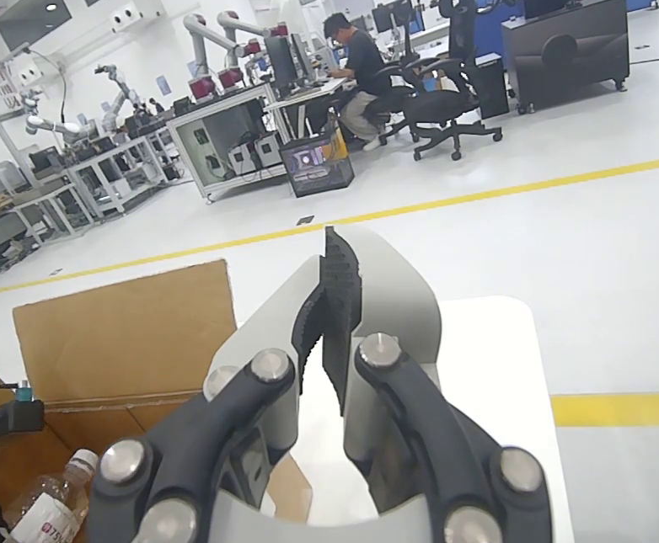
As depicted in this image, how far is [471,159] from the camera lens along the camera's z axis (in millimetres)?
2812

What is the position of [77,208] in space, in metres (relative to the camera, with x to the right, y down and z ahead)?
(-3.188, -0.771, 4.935)

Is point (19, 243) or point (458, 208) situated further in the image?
point (19, 243)

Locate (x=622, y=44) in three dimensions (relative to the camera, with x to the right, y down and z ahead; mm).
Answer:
(2203, -1715, 2874)

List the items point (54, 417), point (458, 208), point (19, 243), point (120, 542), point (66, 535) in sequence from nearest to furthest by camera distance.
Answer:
point (120, 542), point (66, 535), point (54, 417), point (458, 208), point (19, 243)

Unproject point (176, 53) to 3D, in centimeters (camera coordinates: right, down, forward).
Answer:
(-236.9, -327.7, 591.2)

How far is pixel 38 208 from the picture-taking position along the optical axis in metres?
4.88

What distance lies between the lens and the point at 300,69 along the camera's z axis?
3253 mm

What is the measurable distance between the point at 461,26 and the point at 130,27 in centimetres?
542.1

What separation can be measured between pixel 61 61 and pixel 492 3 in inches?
259.67

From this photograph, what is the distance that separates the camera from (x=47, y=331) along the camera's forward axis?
0.45m

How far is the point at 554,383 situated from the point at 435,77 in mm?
2593

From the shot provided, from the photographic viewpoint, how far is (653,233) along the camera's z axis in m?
1.55

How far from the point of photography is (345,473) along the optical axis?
445 millimetres

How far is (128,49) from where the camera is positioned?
6.05 metres

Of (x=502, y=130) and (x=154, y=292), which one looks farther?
(x=502, y=130)

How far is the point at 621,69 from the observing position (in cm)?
295.0

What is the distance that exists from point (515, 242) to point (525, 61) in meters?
2.10

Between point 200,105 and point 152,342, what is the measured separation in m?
3.65

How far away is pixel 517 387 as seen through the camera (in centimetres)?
45.8

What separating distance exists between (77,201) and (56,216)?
39.9cm

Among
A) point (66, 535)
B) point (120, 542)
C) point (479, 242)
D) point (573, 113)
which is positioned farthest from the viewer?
point (573, 113)

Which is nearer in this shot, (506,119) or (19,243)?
(506,119)
